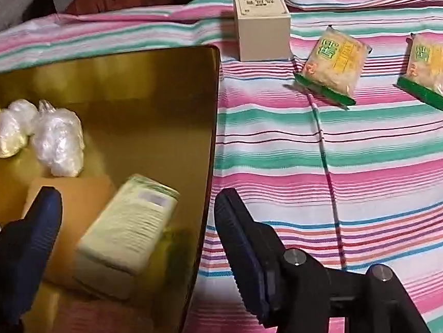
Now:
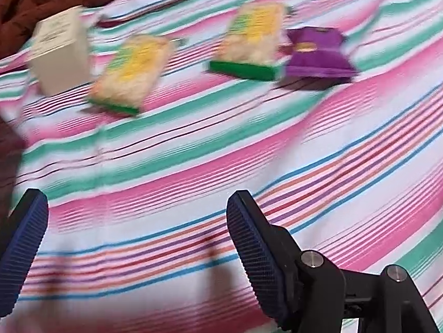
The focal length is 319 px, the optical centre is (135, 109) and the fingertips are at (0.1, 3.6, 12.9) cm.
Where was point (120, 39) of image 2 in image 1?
[306, 27]
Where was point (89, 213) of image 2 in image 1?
[318, 190]
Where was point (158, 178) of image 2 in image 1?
[374, 170]
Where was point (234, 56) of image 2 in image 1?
[421, 80]
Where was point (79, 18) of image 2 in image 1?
out of view
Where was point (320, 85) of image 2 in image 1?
out of view
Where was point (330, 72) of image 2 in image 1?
out of view
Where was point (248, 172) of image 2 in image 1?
[437, 181]
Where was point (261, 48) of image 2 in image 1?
[441, 81]
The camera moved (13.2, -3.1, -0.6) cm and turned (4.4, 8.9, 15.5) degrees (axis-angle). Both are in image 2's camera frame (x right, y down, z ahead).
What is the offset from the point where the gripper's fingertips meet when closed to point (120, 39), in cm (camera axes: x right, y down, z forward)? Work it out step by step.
Same point in image 1: (306, 27)
Lens distortion: too large to triangulate
Depth ~ 36.5 cm
Right of the camera = (x - centre x) * depth / focal length = (120 - 135) * 36.5 / 319 = -1.7 cm
Down from the camera = (y - centre y) * depth / focal length = (39 - 109) * 36.5 / 319 = -8.0 cm
Offset = (right, down, depth) - fingertips = (-1.7, -8.0, 36.5) - (0.1, 3.6, 12.9) = (-1.8, -11.6, 23.6) cm
If I closed now, would that point be between the fingertips? no
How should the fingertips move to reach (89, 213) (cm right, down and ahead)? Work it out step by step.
Same point in image 1: (318, 190)
Lens distortion: too large to triangulate
Depth ~ 19.7 cm
Right of the camera ~ -3.0 cm
Down from the camera ~ 6.7 cm
Offset = (right, down, depth) - fingertips = (-3.0, 6.7, 19.7) - (0.1, 3.6, 12.9) = (-3.1, 3.1, 6.8) cm
If I closed now, would that point be between the fingertips? no
